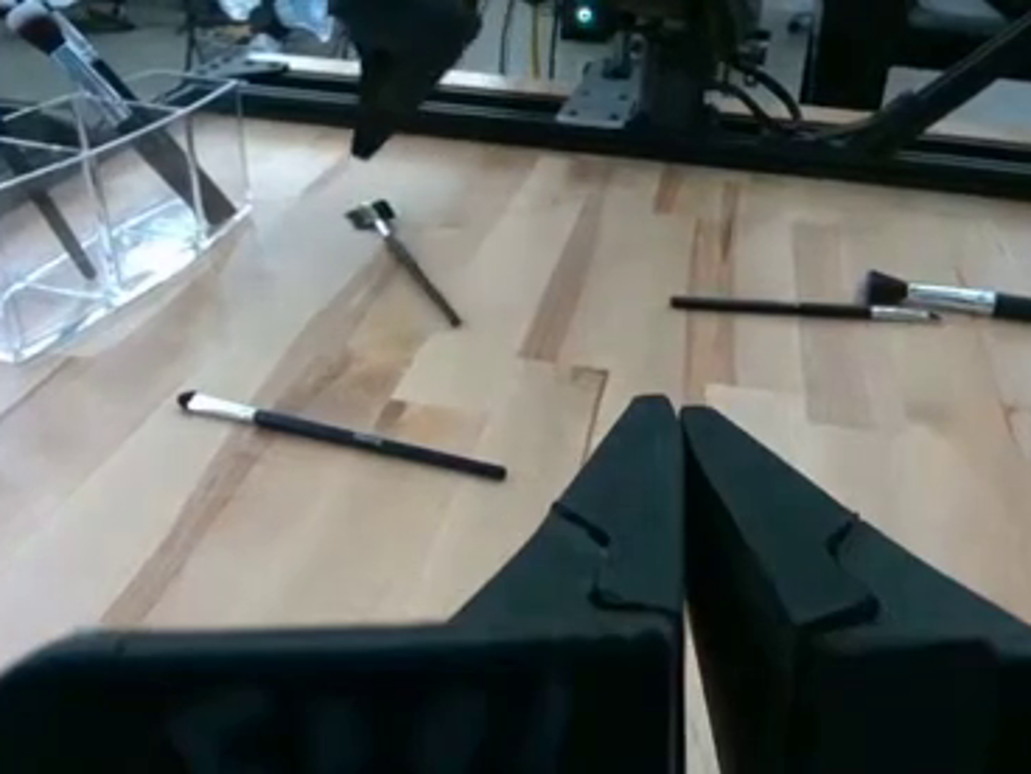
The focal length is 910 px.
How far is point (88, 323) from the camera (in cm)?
41.9
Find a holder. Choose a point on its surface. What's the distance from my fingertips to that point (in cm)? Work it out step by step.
Where the fingertips would meet: at (688, 442), depth ≈ 11.0 cm
Holder: at (46, 214), depth ≈ 41.2 cm
Forward = object depth - fingertip depth = 41.2 - 11.0 = 30.2 cm
Right of the fingertips ≈ -26.5 cm
Down from the fingertips ≈ -5.0 cm
Distance = √(forward² + right² + down²) = √(30.2² + (-26.5)² + (-5.0)²) = 40.5 cm
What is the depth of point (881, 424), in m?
0.387
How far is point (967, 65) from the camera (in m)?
0.617
